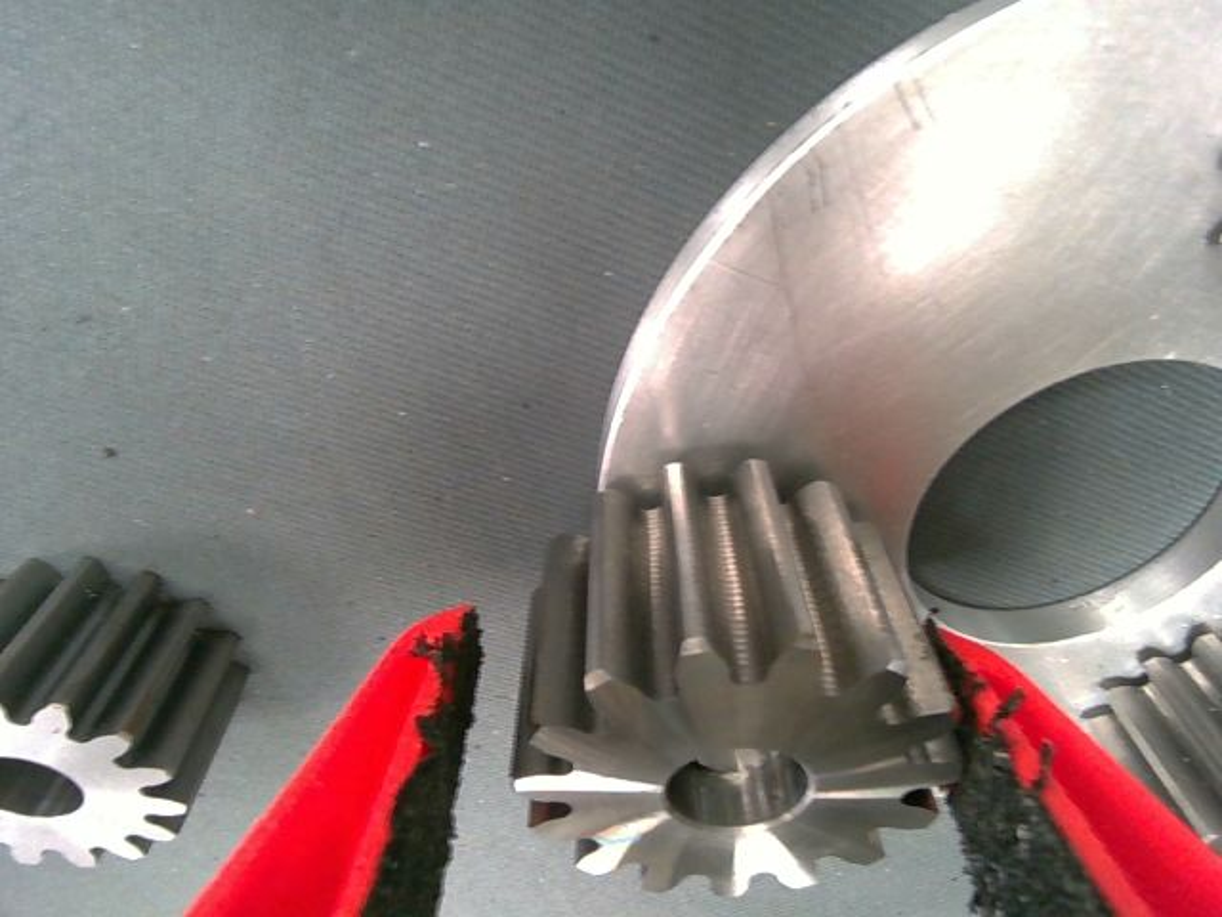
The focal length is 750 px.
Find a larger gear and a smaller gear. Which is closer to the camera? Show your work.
Larger gear: pixel (736, 702), depth ≈ 7.2 cm
Smaller gear: pixel (121, 692), depth ≈ 10.6 cm
Depths: 7.2 < 10.6
Answer: larger gear
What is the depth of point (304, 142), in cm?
8.1
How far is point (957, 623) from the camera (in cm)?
12.2
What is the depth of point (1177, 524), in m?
0.119
